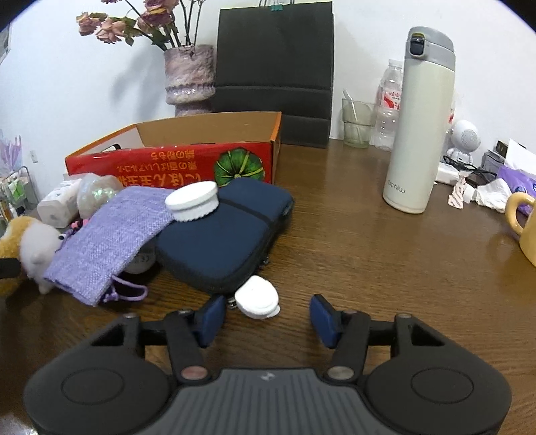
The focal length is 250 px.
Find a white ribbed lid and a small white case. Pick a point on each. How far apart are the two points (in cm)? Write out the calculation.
White ribbed lid: at (192, 200), depth ≈ 17.7 cm
Small white case: at (257, 301), depth ≈ 16.0 cm
Difference across the image ≈ 8.5 cm
Depth difference = 17.7 - 16.0 = 1.7 cm
Distance = √(difference across the image² + depth difference²) = √(8.5² + 1.7²) = 8.7 cm
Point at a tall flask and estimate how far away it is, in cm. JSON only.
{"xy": [418, 127], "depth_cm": 21.5}
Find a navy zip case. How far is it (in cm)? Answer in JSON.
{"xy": [224, 241], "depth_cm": 17.3}
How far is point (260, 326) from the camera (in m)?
0.157
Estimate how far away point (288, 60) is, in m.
0.397
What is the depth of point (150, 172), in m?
0.279
